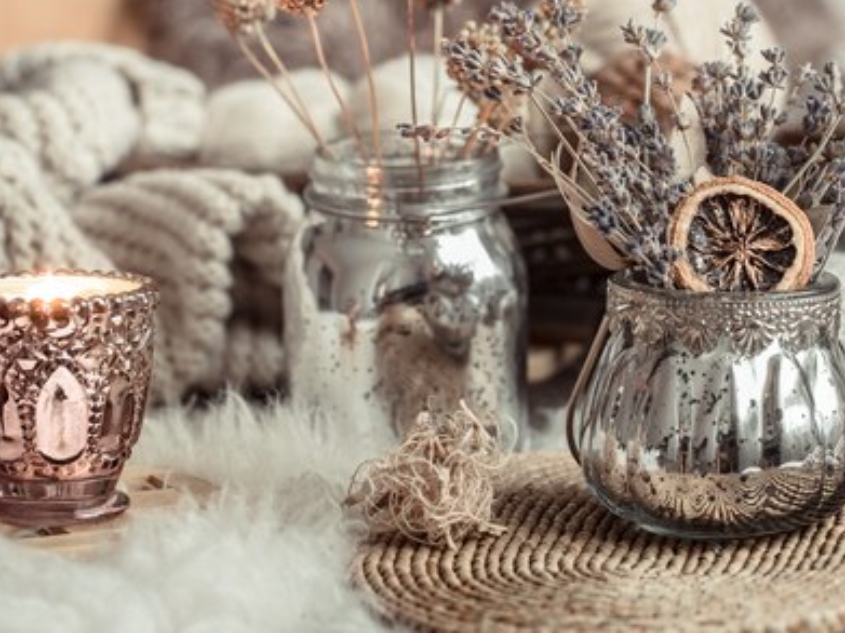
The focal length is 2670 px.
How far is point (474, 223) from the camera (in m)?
1.16
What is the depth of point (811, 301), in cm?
99.2
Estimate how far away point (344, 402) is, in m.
1.15
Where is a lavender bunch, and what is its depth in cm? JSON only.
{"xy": [705, 124], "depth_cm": 103.0}
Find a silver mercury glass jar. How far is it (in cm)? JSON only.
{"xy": [405, 292], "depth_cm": 114.2}
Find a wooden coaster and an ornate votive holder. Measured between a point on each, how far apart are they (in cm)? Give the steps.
Wooden coaster: at (78, 536), depth ≈ 100.1 cm
Ornate votive holder: at (52, 387), depth ≈ 100.6 cm
Difference across the image ≈ 5.7 cm
Depth difference = 100.6 - 100.1 = 0.5 cm
Total distance = √(difference across the image² + depth difference²) = √(5.7² + 0.5²) = 5.7 cm
